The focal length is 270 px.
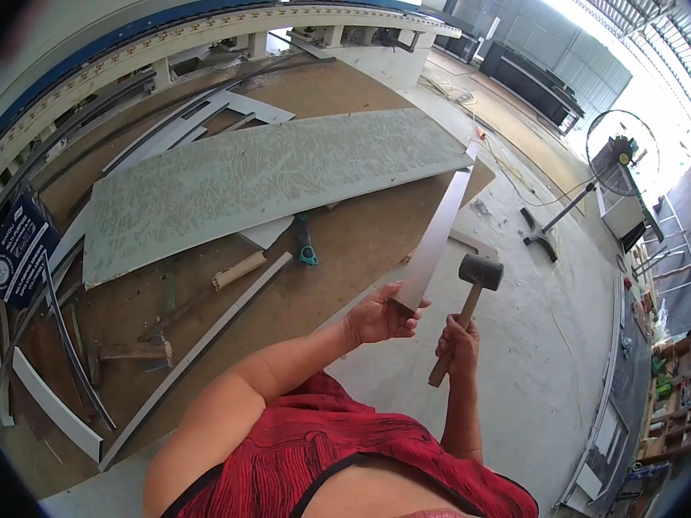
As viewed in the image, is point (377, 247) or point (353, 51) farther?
point (353, 51)

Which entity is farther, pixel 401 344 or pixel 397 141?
pixel 401 344

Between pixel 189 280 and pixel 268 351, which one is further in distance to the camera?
pixel 189 280

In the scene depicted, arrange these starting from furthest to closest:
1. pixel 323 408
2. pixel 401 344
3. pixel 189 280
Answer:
1. pixel 401 344
2. pixel 189 280
3. pixel 323 408

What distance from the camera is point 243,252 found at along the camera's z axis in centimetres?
55.1

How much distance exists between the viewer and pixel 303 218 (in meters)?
0.61

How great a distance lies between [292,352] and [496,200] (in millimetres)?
2007

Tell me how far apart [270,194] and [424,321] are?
943mm

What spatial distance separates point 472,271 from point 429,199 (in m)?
0.35

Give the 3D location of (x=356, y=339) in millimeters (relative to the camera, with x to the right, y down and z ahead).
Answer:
(17, 128, 409)

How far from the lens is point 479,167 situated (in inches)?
35.88

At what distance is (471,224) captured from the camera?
1.57 m

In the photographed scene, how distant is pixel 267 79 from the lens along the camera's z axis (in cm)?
92.0

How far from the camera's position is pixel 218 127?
0.71m

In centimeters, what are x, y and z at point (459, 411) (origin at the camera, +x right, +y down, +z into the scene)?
(20.2, 27.9, 39.0)

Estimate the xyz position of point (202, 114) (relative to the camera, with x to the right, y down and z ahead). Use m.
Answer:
(-0.502, -0.488, 0.719)

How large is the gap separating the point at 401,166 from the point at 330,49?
4.083 ft

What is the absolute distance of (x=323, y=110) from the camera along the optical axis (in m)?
0.88

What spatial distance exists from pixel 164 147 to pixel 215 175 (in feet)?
0.87

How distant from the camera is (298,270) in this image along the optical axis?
566 mm

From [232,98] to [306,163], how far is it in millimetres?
482

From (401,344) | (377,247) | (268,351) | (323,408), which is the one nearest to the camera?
(268,351)

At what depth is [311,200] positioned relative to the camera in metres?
0.61
